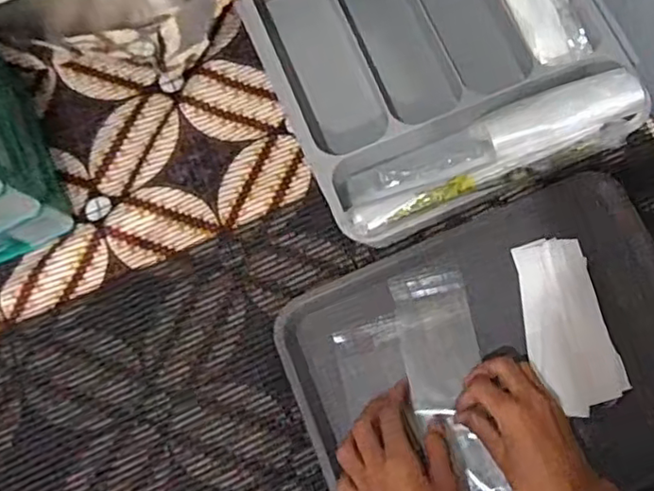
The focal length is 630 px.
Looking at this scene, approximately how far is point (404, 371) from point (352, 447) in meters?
0.09

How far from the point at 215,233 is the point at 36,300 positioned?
0.17 metres

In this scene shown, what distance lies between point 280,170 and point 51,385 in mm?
283

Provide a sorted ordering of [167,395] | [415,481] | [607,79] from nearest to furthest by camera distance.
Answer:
[415,481], [607,79], [167,395]

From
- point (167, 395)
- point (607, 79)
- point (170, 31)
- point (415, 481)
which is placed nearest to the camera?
point (415, 481)

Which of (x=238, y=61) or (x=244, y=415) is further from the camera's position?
(x=238, y=61)

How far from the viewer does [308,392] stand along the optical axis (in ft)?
1.92

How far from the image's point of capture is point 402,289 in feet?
1.97

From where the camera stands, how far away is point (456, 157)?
613mm

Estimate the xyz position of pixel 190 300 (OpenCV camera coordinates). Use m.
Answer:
(-0.120, 0.052, 0.647)

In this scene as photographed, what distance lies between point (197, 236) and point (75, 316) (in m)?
0.13

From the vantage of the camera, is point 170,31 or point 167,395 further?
point 170,31

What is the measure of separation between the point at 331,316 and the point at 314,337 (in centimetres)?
2.4

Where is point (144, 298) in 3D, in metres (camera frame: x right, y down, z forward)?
(-0.163, 0.050, 0.660)

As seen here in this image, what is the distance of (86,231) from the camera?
0.68m

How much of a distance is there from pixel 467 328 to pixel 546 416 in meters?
0.12

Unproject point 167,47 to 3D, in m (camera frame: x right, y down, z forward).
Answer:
(-0.158, -0.210, 0.730)

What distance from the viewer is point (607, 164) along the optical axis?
0.58 meters

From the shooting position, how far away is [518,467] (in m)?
0.47

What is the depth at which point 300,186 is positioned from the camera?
66.2 centimetres

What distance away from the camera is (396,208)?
547 mm

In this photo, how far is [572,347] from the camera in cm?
53.0

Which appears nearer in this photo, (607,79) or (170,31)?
(607,79)
